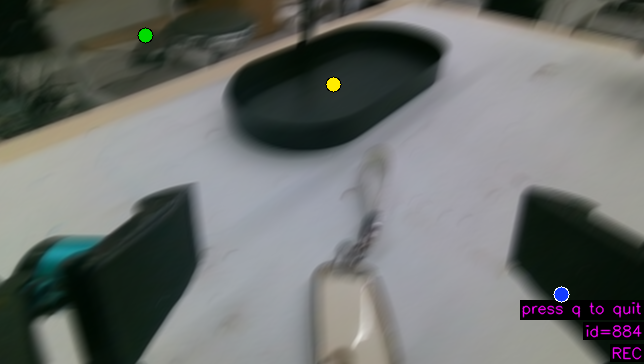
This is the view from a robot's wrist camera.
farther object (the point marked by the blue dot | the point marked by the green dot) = point marked by the green dot
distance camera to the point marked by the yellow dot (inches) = 15.8
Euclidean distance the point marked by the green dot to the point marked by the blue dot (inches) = 110.3
